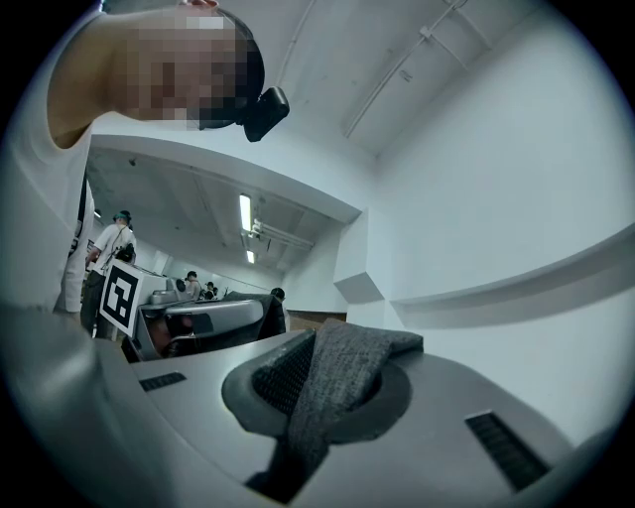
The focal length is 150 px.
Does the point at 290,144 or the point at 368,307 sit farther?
the point at 290,144

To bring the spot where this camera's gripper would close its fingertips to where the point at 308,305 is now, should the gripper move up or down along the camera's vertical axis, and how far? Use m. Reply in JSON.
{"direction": "down", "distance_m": 0.792}

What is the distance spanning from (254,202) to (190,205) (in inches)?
104.85

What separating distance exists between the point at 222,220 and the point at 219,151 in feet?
12.803

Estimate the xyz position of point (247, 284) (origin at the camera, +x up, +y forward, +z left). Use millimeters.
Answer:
(-1183, 5642, 2780)

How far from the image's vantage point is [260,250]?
4.738 metres

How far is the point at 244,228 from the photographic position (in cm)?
344.9

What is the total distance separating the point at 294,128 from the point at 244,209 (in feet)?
6.582

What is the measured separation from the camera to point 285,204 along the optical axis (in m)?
2.923

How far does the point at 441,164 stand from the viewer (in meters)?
0.725

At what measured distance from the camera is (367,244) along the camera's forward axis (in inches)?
38.11

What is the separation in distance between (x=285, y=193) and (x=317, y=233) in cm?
229.7

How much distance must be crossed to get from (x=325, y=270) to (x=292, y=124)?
6.304 feet

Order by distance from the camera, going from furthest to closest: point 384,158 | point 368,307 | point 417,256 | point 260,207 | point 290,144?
point 260,207 > point 384,158 > point 290,144 > point 368,307 > point 417,256

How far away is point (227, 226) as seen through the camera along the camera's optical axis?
171.47 inches

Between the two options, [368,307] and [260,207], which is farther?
[260,207]

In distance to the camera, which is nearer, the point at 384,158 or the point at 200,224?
the point at 384,158

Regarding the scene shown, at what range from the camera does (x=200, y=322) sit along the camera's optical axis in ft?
0.373

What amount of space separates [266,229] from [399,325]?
10.181 feet

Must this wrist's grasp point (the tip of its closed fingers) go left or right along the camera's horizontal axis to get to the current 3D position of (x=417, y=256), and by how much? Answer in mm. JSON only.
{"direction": "right", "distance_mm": 587}

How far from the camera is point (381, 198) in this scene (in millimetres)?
1314

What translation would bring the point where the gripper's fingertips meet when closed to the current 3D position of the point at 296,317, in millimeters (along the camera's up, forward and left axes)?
(-1452, 3286, 486)

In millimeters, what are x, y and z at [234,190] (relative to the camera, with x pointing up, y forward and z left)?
(1422, 2947, 1829)

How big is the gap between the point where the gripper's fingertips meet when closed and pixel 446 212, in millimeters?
931

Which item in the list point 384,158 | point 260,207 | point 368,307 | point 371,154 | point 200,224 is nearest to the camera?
point 368,307

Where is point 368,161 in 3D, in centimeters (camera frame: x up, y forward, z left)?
(112.1, 157.3, -61.8)

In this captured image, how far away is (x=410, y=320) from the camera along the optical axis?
2.702 feet
